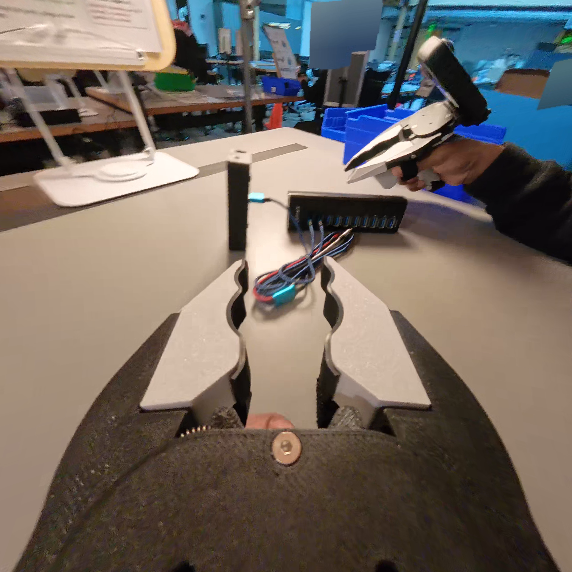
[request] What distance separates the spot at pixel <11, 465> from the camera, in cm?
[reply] 14.2 centimeters
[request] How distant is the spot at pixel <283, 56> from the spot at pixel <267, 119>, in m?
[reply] 2.566 meters
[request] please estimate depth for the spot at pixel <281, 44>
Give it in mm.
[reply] 2402 millimeters
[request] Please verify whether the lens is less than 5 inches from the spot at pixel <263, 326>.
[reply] No
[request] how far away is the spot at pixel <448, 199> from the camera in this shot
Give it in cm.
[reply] 47.3 centimeters
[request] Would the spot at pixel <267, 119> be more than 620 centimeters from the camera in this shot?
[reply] No
